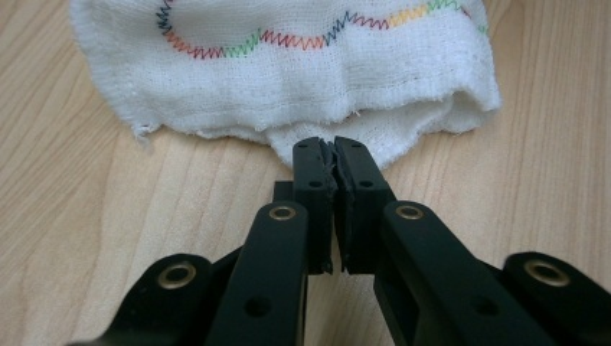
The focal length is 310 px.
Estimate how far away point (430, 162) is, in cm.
11.5
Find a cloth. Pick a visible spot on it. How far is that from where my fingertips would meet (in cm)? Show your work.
Where the fingertips would meet: pixel (334, 191), depth ≈ 11.2 cm
Cloth: pixel (274, 72), depth ≈ 10.2 cm
Forward = object depth − fingertip depth = 10.2 − 11.2 = -1.0 cm
Right of the fingertips ≈ -2.0 cm
Down from the fingertips ≈ -3.9 cm
Straight-line distance = √(forward² + right² + down²) = √((-1.0)² + (-2.0)² + (-3.9)²) = 4.5 cm
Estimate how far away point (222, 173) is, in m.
0.115
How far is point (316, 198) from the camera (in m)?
0.077
